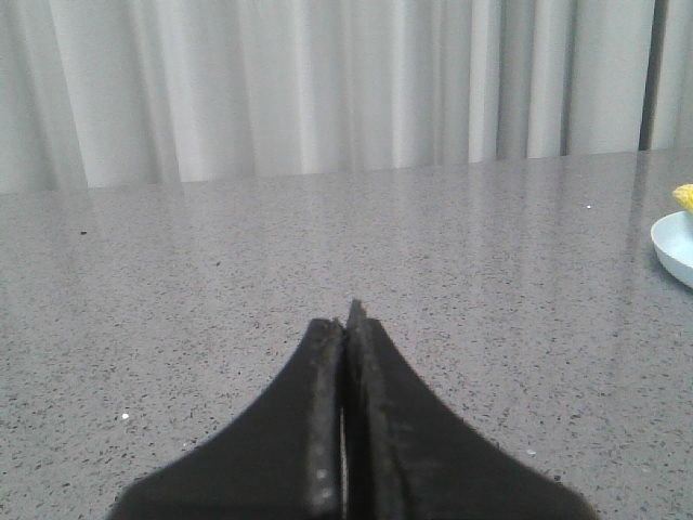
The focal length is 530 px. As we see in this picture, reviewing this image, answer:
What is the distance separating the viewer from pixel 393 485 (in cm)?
6.4

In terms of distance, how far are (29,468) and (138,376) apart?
7.2 centimetres

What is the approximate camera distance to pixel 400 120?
29.54 inches

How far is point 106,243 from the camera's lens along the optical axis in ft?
1.73

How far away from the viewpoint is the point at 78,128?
715 mm

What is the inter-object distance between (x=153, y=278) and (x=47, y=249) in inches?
6.29

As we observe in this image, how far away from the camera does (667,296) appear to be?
0.35 meters

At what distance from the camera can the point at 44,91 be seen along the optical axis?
720 mm

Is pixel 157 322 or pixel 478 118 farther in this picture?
pixel 478 118

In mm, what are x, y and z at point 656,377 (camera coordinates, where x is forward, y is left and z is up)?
(269, -155, -71)

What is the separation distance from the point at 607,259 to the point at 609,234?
0.06 metres

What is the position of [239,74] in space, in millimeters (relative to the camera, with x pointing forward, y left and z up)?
(724, 146, 220)

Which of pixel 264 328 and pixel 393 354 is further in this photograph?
pixel 264 328

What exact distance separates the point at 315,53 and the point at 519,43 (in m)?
0.28

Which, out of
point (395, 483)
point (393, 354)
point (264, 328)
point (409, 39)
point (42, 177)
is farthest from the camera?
point (42, 177)

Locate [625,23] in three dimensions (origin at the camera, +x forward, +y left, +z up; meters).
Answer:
(0.724, -0.376, 0.287)

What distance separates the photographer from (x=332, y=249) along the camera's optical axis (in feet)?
1.52

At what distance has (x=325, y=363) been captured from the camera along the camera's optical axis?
98 millimetres

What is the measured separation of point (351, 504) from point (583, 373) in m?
0.22

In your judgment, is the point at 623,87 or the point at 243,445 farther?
the point at 623,87

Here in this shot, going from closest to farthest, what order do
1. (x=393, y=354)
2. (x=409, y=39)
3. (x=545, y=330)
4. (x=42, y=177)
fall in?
1. (x=393, y=354)
2. (x=545, y=330)
3. (x=409, y=39)
4. (x=42, y=177)

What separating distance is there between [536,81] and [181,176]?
1.697ft

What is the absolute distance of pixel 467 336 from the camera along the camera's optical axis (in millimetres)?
317
